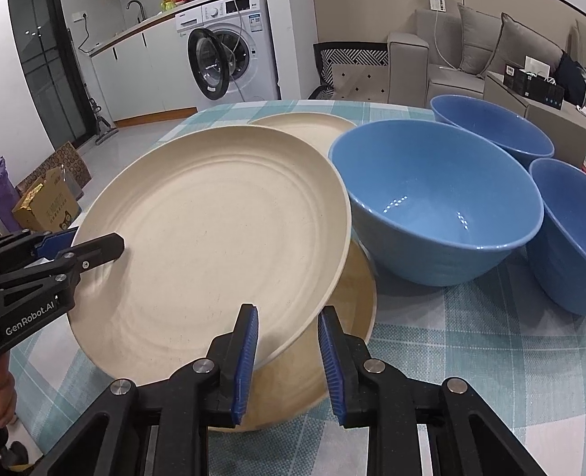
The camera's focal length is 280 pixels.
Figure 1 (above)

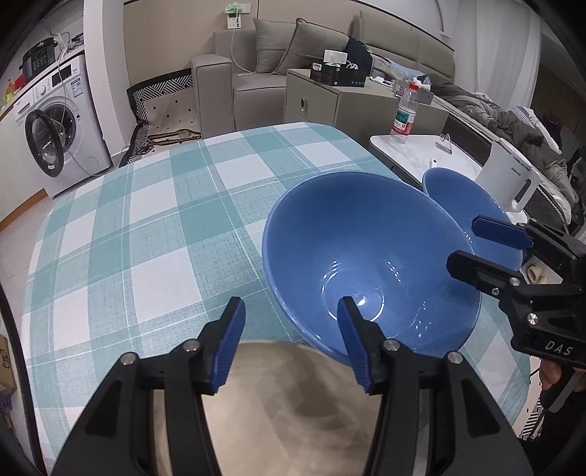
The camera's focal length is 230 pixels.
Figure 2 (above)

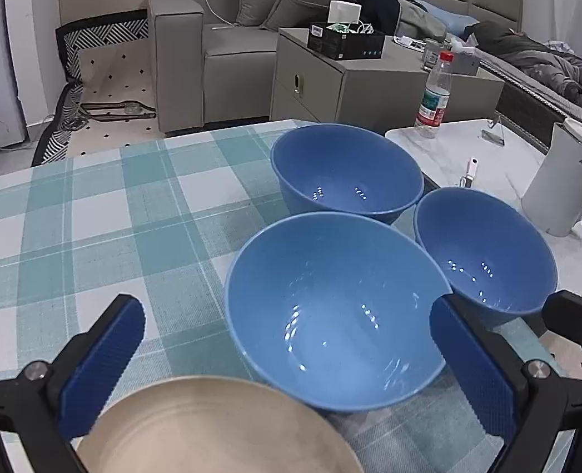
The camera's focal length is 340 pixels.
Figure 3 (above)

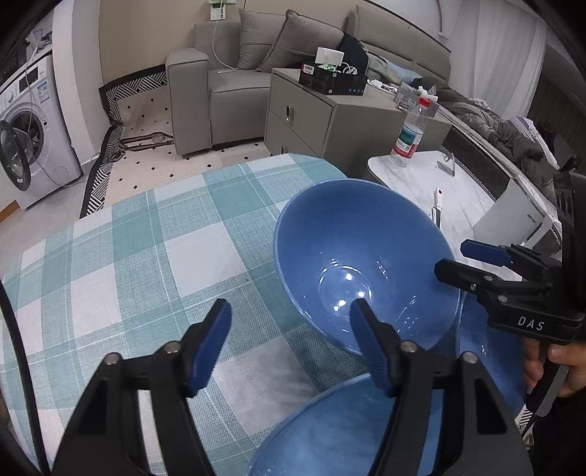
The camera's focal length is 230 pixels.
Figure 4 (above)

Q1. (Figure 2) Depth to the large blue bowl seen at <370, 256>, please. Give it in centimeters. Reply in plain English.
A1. The distance between the lens and the large blue bowl seen at <370, 256> is 20.9 centimetres.

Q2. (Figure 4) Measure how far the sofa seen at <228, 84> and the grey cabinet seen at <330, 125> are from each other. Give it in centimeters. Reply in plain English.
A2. The 3D distance between the sofa seen at <228, 84> and the grey cabinet seen at <330, 125> comes to 70.5 centimetres.

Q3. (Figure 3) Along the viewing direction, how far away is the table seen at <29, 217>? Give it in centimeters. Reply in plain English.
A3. The depth at the table seen at <29, 217> is 34.6 centimetres.

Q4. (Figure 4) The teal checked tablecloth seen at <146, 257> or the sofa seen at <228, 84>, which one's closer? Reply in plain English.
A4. Between the sofa seen at <228, 84> and the teal checked tablecloth seen at <146, 257>, the lens is nearest to the teal checked tablecloth.

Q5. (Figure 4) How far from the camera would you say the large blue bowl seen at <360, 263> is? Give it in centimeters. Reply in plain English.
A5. The range from the camera to the large blue bowl seen at <360, 263> is 23.1 centimetres.

